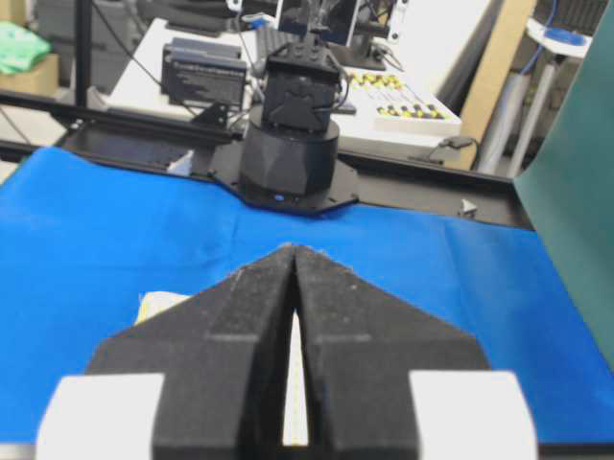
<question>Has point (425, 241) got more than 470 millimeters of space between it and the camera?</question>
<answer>yes</answer>
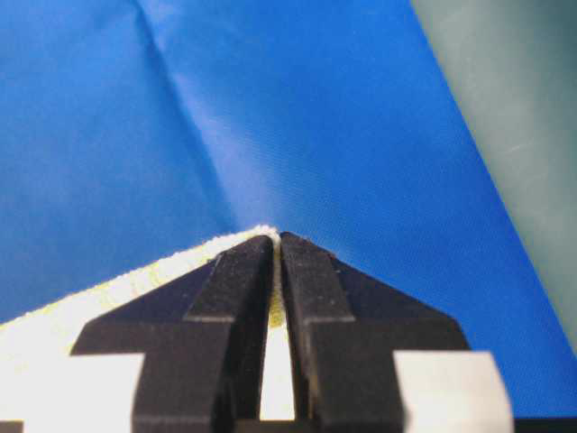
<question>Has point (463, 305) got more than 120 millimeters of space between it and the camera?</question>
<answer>yes</answer>
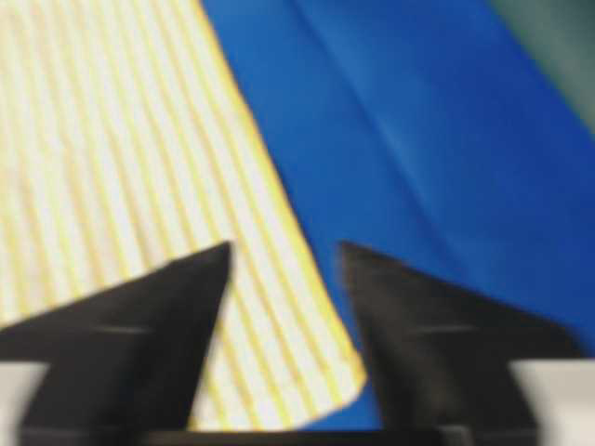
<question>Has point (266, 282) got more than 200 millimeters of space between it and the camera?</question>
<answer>yes</answer>
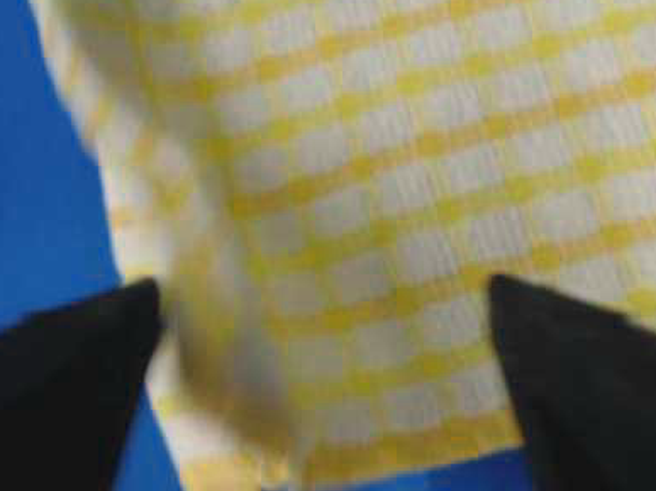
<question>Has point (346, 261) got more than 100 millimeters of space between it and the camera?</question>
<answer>yes</answer>
